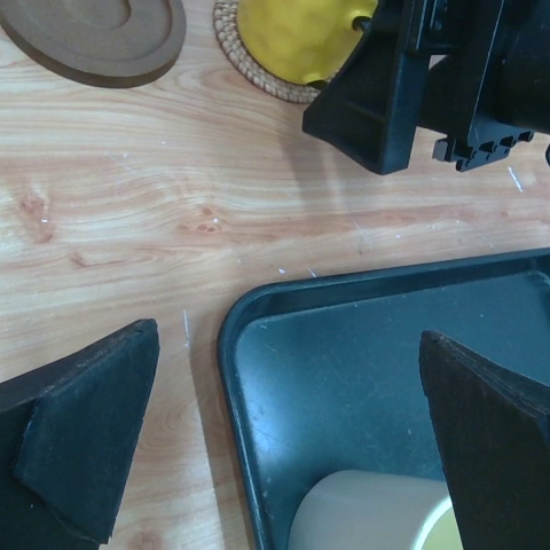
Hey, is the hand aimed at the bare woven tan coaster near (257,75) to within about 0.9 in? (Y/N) N
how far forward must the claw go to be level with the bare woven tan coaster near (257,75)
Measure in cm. 22.7 cm
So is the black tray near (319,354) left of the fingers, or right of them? right
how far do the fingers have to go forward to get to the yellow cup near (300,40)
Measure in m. 0.212 m
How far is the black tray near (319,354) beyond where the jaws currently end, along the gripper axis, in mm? 60 mm
